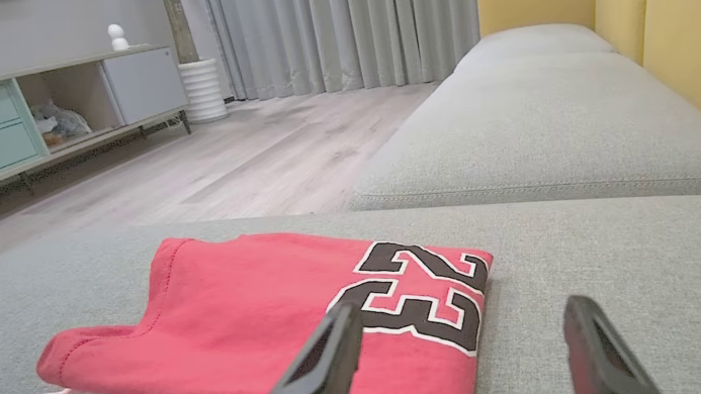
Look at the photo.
Question: Estimate the depth separation of the surface at (441,77) relative to the surface at (409,317). Round it.
Answer: Approx. 3.5 metres.

Question: Estimate the depth separation of the surface at (623,60) relative to the surface at (188,244). Round it.
Answer: Approx. 0.9 metres.

Question: Estimate the depth separation of the surface at (106,48) relative to the surface at (371,129). Round it.
Answer: Approx. 0.6 metres.

